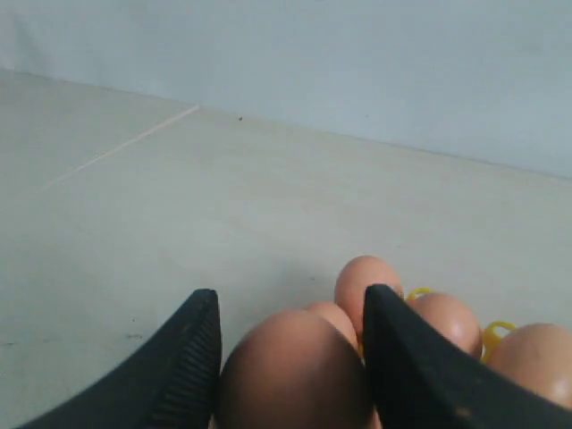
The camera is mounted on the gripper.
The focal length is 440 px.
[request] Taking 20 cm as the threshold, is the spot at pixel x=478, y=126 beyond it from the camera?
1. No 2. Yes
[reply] 2.
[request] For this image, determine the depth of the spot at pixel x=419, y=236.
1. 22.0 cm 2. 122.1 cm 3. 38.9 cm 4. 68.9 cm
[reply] 3.
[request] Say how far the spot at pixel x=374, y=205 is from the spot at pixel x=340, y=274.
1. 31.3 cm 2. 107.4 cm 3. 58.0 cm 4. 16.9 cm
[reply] 4.
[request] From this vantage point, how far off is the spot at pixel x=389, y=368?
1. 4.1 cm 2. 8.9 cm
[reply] 2.
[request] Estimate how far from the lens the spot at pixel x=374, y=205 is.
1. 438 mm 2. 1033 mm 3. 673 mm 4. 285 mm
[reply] 1.
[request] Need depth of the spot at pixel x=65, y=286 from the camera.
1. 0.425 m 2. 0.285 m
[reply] 1.
